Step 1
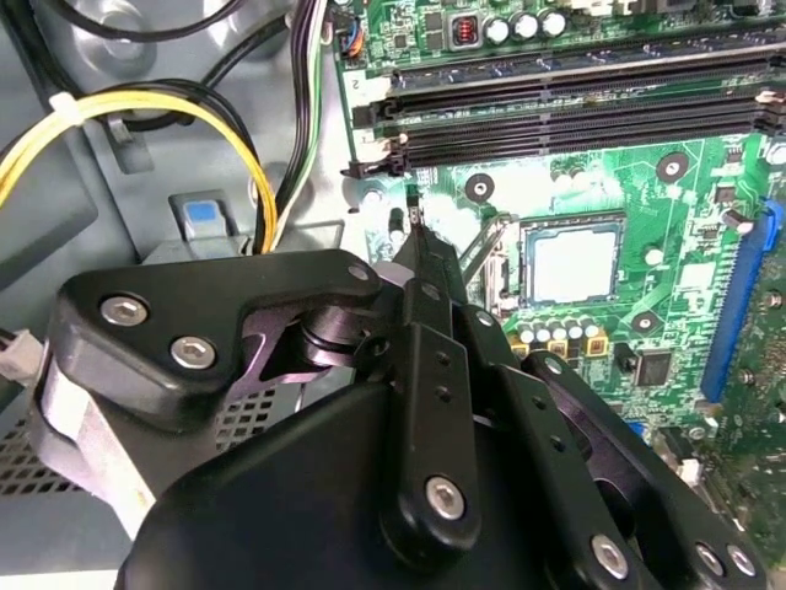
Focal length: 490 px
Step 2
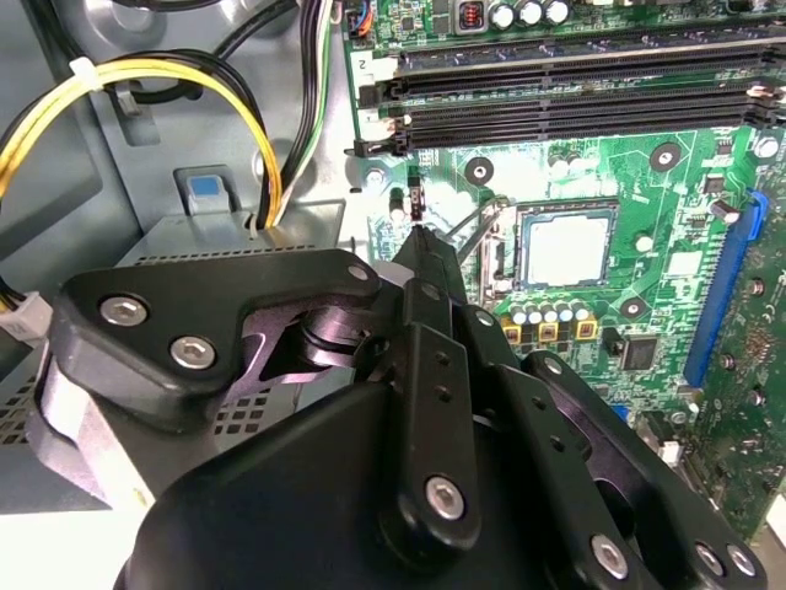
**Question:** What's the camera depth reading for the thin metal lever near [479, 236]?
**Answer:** about 21.6 cm

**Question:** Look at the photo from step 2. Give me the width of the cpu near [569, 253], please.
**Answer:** about 3.8 cm

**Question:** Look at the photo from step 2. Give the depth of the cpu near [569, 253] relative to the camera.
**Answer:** about 21.5 cm

